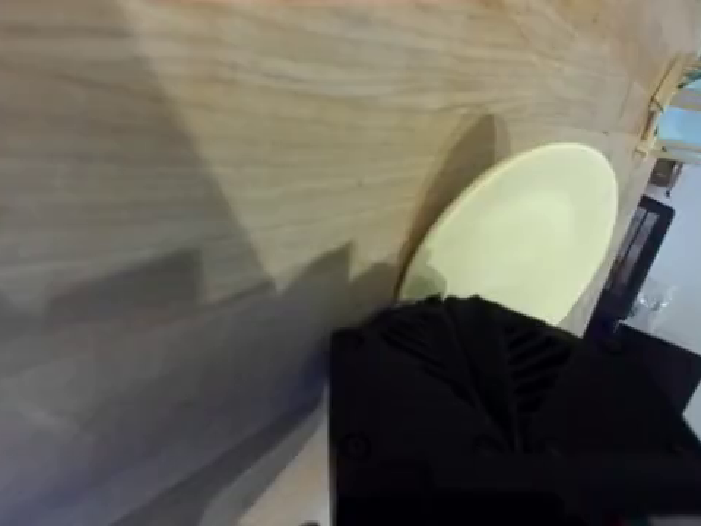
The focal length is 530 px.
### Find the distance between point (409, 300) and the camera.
19.8 cm

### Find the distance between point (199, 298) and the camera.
10.7 cm

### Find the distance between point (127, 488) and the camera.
10.9 cm

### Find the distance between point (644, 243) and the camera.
204.8 cm

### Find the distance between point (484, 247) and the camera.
20.8 cm

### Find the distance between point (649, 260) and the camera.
203.8 cm

